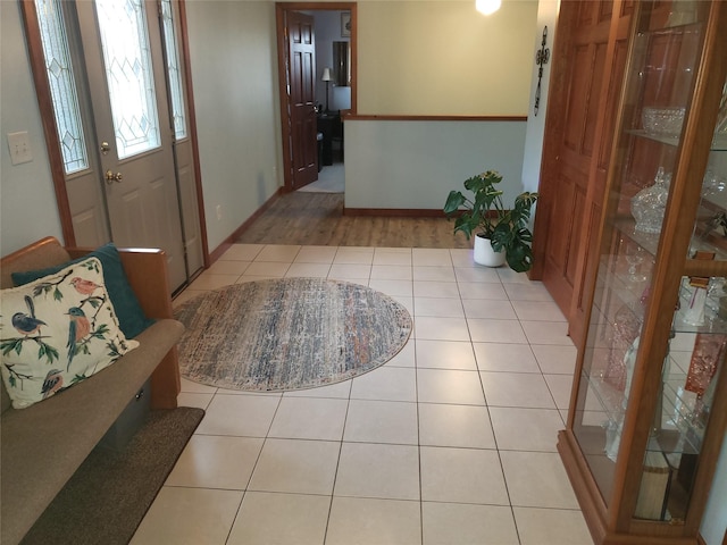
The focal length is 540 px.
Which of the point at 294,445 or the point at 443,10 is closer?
the point at 294,445

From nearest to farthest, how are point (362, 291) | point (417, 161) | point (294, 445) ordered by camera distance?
point (294, 445) < point (362, 291) < point (417, 161)

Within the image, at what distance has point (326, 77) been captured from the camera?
28.9 ft

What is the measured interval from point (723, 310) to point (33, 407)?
2041 mm

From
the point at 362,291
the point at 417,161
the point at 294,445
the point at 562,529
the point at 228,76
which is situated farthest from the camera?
the point at 417,161

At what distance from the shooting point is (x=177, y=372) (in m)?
2.39

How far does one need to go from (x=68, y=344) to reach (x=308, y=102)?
5.67m

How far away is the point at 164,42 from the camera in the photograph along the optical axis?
336 cm

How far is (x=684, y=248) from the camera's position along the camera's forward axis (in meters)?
1.37

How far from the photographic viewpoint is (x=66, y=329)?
177cm

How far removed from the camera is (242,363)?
2.78 meters

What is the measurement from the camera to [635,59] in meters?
1.59

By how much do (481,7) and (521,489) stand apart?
489cm

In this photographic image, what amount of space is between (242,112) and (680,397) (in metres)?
4.32

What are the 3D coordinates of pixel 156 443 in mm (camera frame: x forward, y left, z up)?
(2152, 820, -677)

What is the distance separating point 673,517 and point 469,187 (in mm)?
2787

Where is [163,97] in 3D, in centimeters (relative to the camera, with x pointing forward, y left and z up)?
(335, 124, 108)

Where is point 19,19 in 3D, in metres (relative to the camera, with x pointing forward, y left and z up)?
(2.02, 1.28, 0.94)

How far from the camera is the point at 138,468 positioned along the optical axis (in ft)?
6.63

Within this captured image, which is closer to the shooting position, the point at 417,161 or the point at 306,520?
the point at 306,520

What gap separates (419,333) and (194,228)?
188 centimetres

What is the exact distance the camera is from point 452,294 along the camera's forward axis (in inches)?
144

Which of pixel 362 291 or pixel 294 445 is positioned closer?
pixel 294 445
